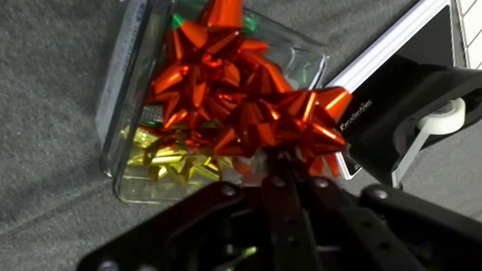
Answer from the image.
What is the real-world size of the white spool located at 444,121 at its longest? 5 cm
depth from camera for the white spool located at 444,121 35 cm
